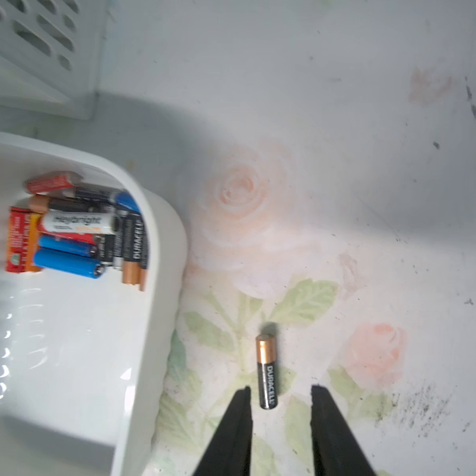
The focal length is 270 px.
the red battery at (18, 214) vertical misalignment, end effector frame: Up: 0.6 inches.
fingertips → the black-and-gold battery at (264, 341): 3.9 inches.
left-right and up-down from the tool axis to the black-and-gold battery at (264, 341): Left: 0.3 inches, down: 2.2 inches.
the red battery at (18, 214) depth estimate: 8.0 inches.
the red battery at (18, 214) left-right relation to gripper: Left.
